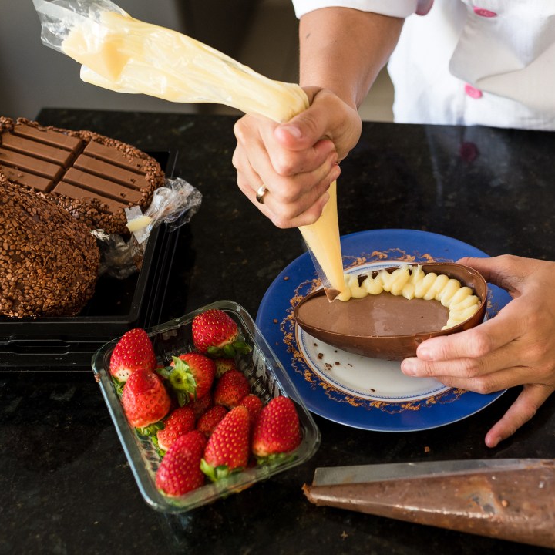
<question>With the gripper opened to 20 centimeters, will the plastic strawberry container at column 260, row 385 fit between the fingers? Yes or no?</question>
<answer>yes</answer>
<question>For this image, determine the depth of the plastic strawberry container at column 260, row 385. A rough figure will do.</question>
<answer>71 centimeters</answer>
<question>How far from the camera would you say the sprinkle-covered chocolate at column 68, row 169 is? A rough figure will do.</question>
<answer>81 centimeters</answer>
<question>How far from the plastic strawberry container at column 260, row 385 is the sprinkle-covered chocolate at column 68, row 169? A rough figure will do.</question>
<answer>27 centimeters</answer>
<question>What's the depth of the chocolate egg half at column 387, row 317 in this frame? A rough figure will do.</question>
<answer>75 centimeters</answer>
